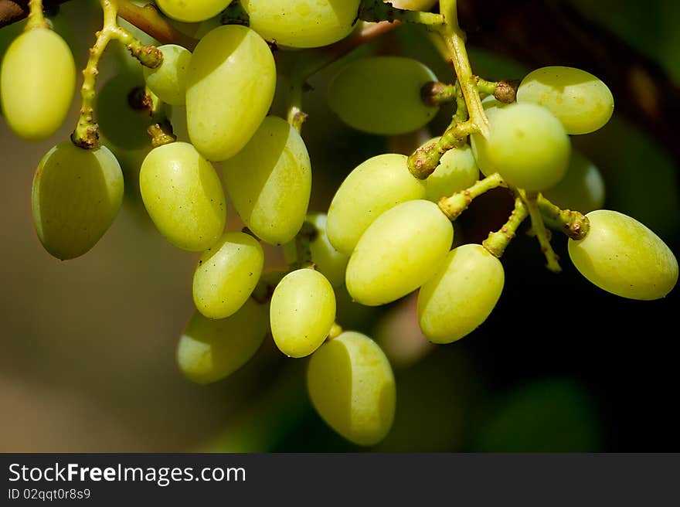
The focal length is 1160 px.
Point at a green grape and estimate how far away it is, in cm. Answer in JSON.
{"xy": [228, 90], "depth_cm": 20.4}
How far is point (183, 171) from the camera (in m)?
0.214
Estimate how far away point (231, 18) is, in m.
0.213
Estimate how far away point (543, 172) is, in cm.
18.7
